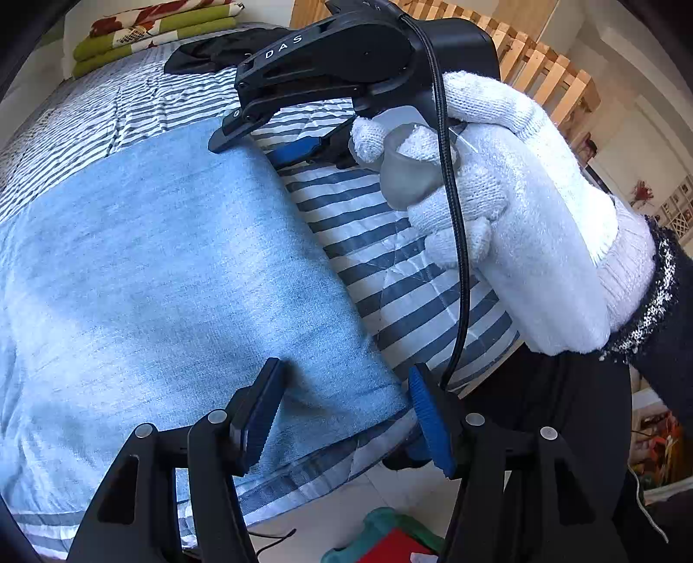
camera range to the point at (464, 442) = 66 millimeters
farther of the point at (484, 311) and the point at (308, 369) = The point at (484, 311)
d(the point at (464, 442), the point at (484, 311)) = 96 millimeters
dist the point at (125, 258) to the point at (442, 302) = 175 millimeters
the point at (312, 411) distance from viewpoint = 99 millimeters
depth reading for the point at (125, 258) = 105 millimeters
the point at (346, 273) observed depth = 131 millimeters
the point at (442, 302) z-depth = 137 millimeters
